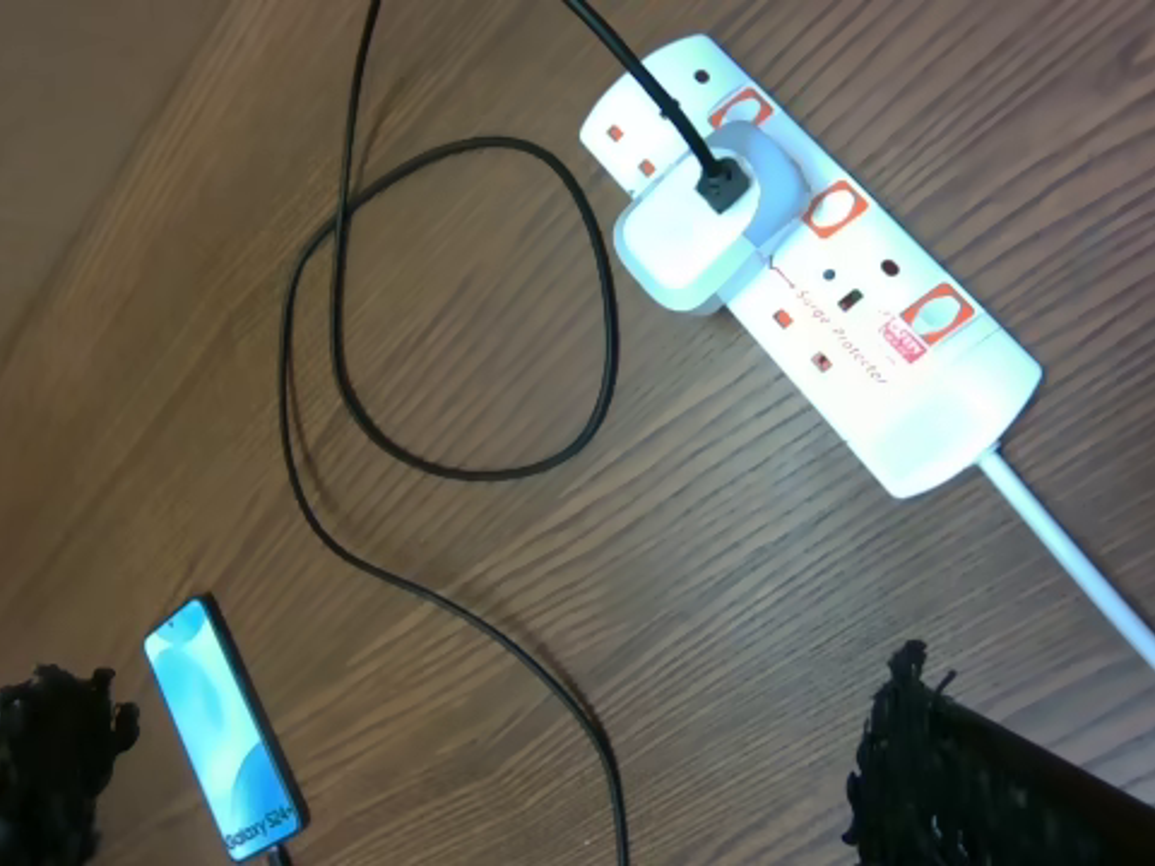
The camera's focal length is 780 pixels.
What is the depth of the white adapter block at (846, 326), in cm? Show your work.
Physical size ≈ 20.5 cm
Opposite edges: (606, 93), (979, 455)
Size in pixels = √((979 − 606)² + (455 − 93)²) = 520 px
Depth = focal length × physical size ÷ size in pixels = 780 × 20.5 ÷ 520 = 30.8 cm
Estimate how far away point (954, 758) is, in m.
0.078
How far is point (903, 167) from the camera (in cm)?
30.1
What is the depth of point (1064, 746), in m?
0.280
